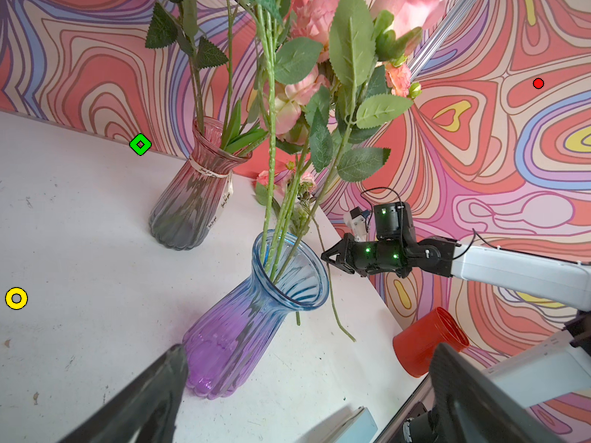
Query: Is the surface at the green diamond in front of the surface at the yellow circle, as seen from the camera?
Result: No.
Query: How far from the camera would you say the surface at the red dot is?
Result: About 61.8 cm.
